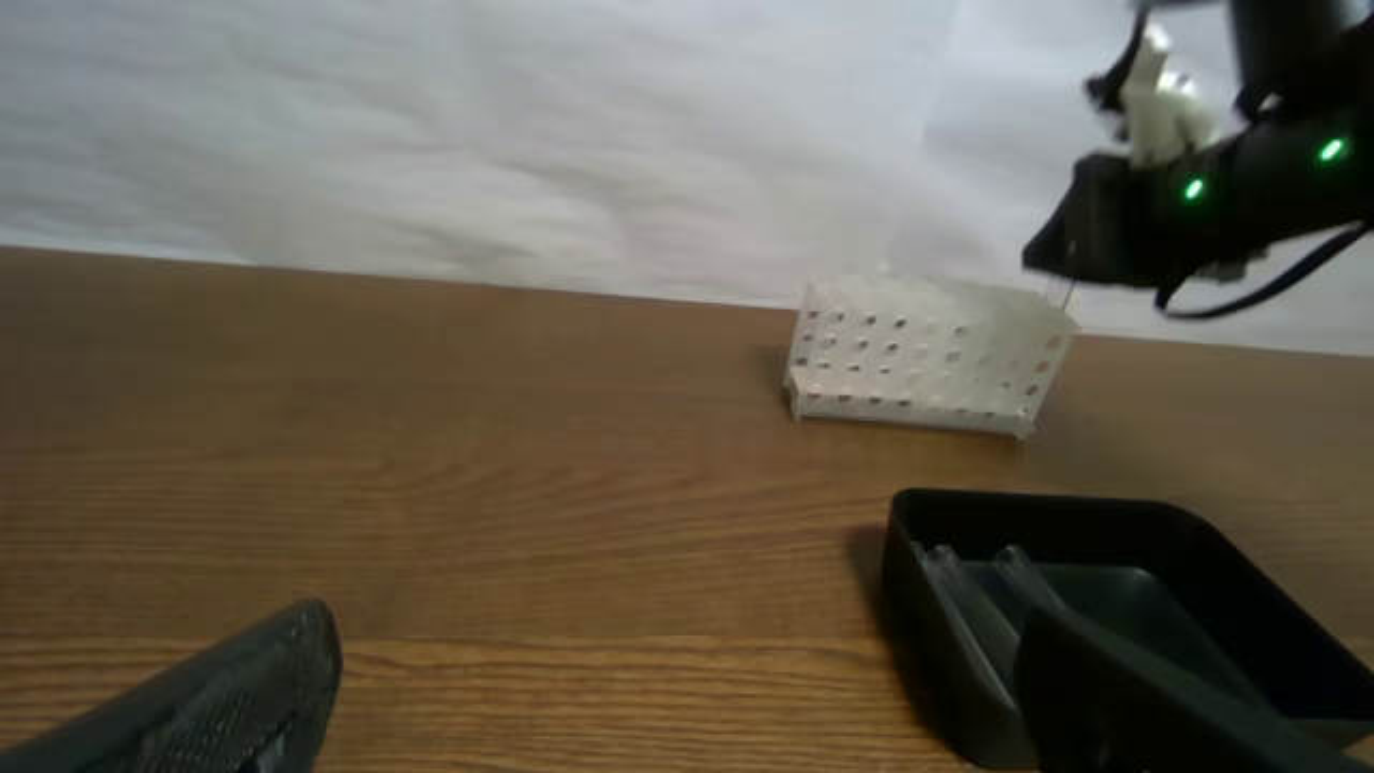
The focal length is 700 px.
the white perforated plastic rack near 932,353 span:
195mm
